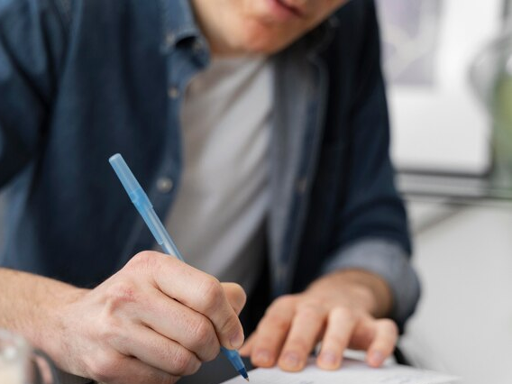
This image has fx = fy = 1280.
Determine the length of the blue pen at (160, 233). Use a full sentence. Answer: Along its longest axis, the blue pen at (160, 233) measures 0.147 meters.
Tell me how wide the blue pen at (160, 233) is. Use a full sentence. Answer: The blue pen at (160, 233) is approximately 0.007 meters in width.
